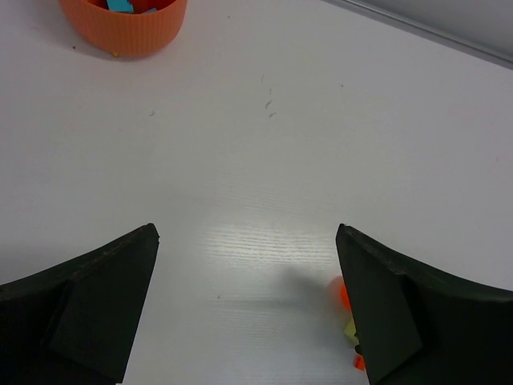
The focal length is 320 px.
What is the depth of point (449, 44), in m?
0.620
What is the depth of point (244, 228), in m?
0.411
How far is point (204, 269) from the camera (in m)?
0.385
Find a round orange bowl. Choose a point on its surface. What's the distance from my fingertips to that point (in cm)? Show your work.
Where the fingertips would meet: pixel (245, 232), depth ≈ 14.9 cm
Round orange bowl: pixel (138, 34), depth ≈ 34.6 cm
Forward = object depth − fingertip depth = 34.6 − 14.9 = 19.7 cm
Right of the fingertips ≈ -12.8 cm
Down from the fingertips ≈ -19.5 cm
Total distance = √(forward² + right² + down²) = √(19.7² + (-12.8)² + (-19.5)²) = 30.5 cm
